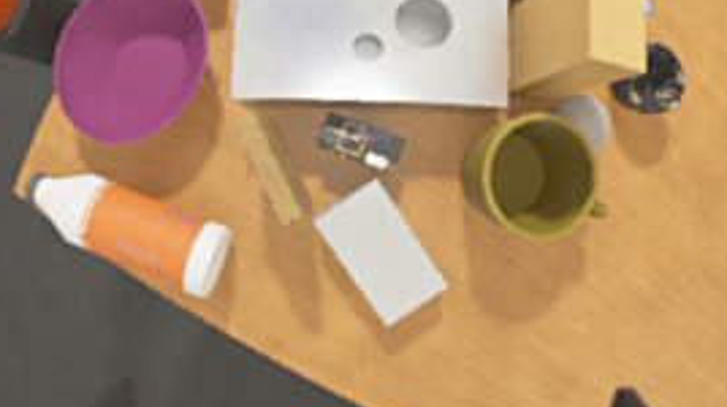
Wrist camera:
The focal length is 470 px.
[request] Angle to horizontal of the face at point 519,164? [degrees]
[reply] about 0 deg
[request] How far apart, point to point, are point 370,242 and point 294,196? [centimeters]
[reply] about 8.8 centimeters
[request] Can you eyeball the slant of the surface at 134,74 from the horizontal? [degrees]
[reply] about 0 deg
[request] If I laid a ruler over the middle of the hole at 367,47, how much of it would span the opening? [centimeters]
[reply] about 2.3 centimeters
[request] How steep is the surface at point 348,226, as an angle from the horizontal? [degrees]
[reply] about 0 deg
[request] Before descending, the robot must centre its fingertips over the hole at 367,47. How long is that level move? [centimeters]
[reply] about 13.1 centimeters
